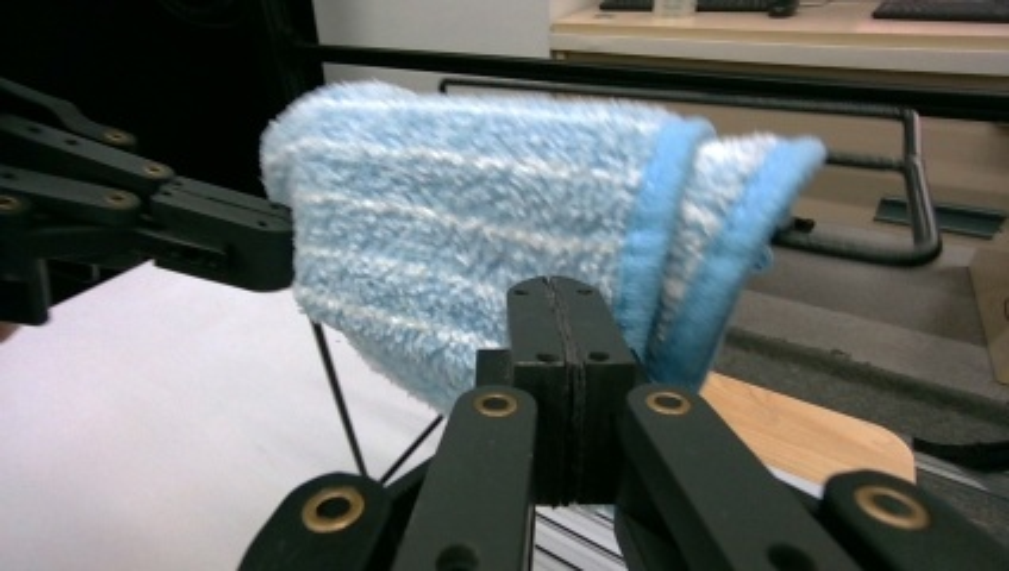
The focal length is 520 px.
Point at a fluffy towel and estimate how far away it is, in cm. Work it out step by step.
Position in the image: (458, 196)
Opposite edges: (296, 238), (749, 273)
Span in pixels = √((749 - 296)² + (273 - 238)²) = 454 px
Real span ≈ 12.3 cm
Depth = focal length × real span / span in pixels = 520 × 12.3 / 454 = 14.1 cm
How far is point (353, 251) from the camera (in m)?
0.15
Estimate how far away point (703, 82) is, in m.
0.91
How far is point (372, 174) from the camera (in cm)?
14.5
